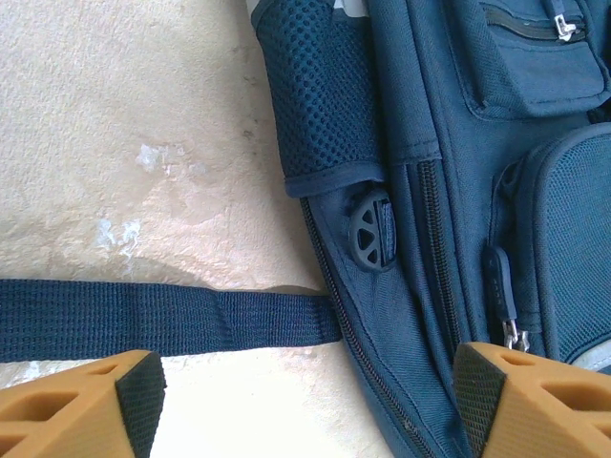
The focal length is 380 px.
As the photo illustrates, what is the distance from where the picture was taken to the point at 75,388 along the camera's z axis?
0.235 ft

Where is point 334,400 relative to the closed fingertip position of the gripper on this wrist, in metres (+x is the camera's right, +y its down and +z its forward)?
(0.014, 0.052, 0.096)

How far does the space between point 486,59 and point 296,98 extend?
3.14 inches

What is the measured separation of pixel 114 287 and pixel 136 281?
0.01 metres

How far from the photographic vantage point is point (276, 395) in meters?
0.17

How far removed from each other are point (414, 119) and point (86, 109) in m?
0.12

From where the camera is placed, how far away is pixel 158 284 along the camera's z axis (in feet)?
0.43

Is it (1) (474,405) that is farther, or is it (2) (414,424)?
(2) (414,424)

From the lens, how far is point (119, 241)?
5.18 inches

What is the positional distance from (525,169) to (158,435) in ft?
0.60

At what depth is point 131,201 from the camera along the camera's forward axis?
134mm

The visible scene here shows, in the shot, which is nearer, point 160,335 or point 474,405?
point 474,405

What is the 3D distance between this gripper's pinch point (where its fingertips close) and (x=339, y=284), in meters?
0.07

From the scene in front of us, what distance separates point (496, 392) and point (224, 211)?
0.12 metres

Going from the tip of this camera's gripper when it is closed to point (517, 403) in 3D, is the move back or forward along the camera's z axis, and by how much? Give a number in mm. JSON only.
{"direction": "back", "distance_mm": 26}

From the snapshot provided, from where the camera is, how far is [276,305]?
16.5 centimetres

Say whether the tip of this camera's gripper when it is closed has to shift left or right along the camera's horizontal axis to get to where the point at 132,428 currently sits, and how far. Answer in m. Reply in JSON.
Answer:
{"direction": "left", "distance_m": 0.038}

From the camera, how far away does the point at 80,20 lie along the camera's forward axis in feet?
0.41

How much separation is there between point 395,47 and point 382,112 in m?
0.03

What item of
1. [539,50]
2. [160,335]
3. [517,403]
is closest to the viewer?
[517,403]

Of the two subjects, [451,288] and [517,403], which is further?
[451,288]

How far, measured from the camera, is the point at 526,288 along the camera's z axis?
15.5 cm

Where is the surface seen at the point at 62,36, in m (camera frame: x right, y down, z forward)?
(-0.079, -0.063, 0.122)

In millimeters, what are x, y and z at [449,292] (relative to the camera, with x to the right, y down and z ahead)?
(60, 26, 153)

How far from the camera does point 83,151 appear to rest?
4.93 inches

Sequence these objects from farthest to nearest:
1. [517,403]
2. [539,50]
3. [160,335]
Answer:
[539,50] > [160,335] > [517,403]

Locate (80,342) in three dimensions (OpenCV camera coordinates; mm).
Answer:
(-70, 36, 117)
